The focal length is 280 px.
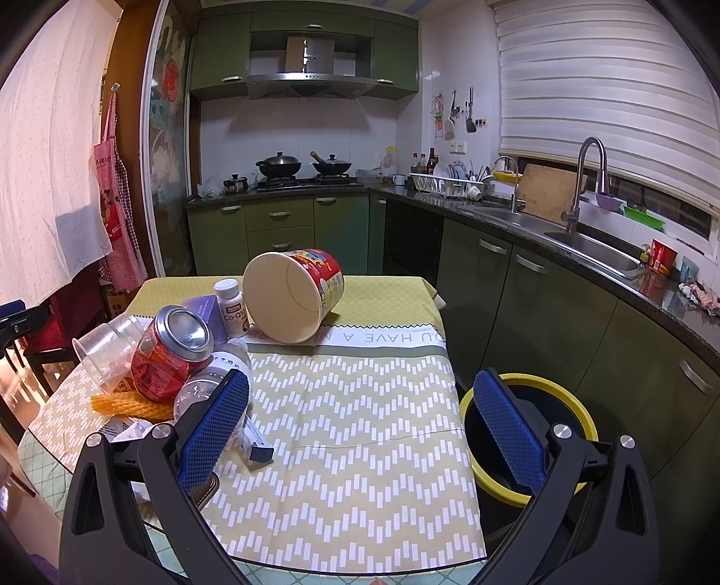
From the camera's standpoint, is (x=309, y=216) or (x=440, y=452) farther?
(x=309, y=216)

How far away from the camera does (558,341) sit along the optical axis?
64.3 centimetres

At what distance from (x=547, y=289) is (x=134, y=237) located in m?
1.658

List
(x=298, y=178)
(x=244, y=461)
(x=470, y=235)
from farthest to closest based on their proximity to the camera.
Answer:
(x=298, y=178) → (x=470, y=235) → (x=244, y=461)

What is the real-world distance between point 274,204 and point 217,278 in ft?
4.260

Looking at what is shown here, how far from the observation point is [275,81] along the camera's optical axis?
4.597 feet

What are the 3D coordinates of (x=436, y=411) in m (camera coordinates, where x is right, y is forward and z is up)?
(0.089, 0.277, -0.125)

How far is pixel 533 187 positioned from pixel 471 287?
27.71 inches

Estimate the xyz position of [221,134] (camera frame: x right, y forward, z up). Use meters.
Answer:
(-1.077, 1.764, 1.305)

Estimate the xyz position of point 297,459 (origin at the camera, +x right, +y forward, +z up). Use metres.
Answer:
(-0.054, 0.225, -0.152)

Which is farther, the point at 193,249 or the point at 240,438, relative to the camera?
the point at 193,249

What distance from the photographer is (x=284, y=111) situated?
72.26 inches

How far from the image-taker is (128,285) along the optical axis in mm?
1041

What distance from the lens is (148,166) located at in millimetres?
894

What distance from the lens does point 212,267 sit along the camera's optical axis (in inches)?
68.60

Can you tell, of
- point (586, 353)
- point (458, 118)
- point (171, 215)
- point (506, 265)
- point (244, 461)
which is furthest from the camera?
point (458, 118)

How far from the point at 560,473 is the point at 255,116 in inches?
96.19

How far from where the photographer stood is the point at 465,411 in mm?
323

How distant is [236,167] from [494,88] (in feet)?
6.474

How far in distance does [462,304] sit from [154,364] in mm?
1085

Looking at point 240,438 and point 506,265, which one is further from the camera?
point 506,265

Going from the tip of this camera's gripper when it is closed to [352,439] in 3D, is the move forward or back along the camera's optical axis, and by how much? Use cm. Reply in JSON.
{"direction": "forward", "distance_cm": 12.0}

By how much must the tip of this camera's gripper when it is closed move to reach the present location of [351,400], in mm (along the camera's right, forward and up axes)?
(-5, 167, -79)

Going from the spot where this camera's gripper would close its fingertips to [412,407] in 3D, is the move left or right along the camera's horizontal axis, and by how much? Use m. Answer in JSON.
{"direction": "right", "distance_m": 0.062}

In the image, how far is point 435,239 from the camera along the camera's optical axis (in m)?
1.213

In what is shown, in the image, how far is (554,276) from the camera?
0.641m

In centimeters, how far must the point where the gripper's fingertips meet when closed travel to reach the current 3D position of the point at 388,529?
15.5
